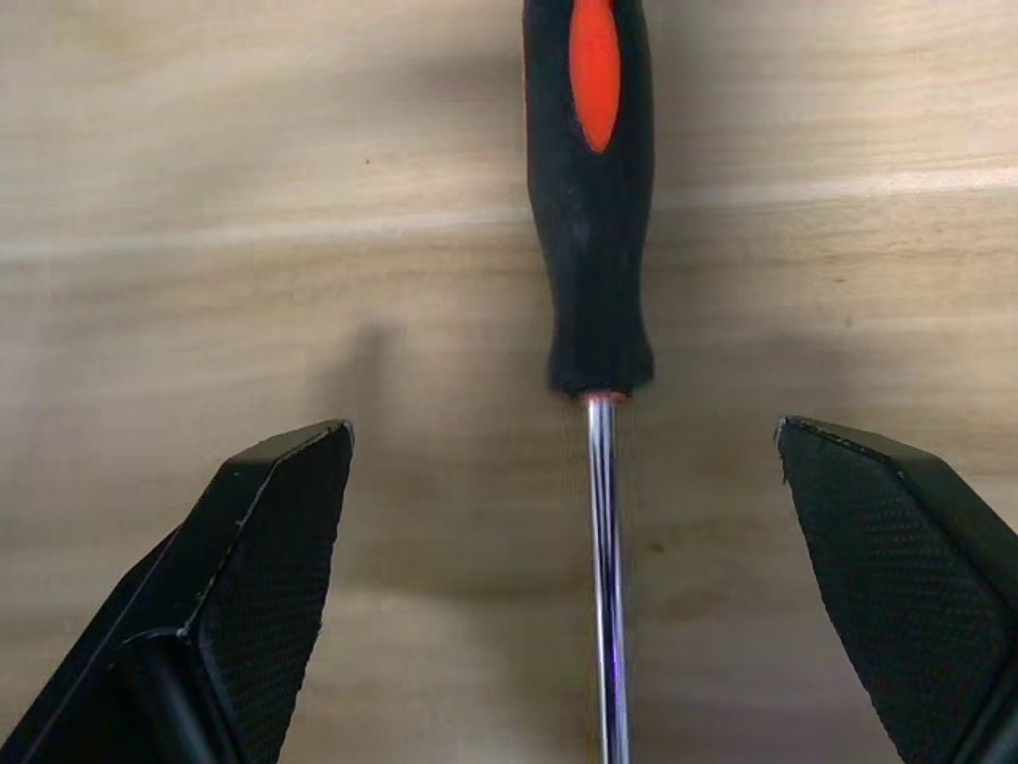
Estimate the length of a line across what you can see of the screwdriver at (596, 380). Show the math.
Physical size ≈ 1.8 cm
Opposite edges: (551, 382), (652, 379)
Size in the image = sqrt((652 - 551)^2 + (382 - 379)^2) = 101 px
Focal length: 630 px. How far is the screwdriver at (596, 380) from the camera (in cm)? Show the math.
Depth = focal length * physical size / size in the image = 630 * 1.8 / 101 = 11.2 cm
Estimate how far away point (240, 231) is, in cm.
13.3
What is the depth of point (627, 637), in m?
0.110
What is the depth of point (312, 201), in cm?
13.3
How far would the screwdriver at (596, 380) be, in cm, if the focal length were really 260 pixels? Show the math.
Depth = focal length * physical size / size in the image = 260 * 1.8 / 101 = 4.6 cm
